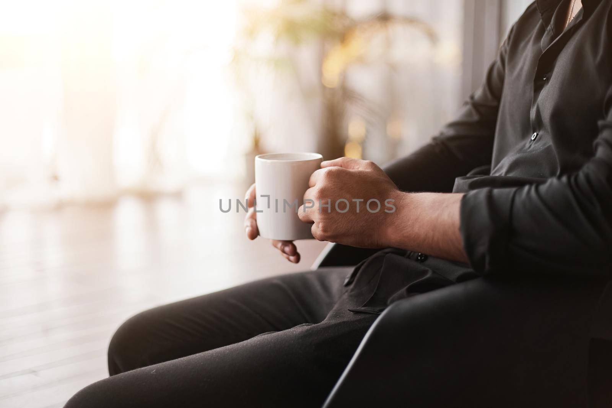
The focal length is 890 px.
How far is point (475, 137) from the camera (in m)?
1.22
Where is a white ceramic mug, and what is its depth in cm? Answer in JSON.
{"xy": [283, 193], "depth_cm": 99.5}
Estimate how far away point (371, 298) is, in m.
0.99
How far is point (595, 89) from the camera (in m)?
0.92
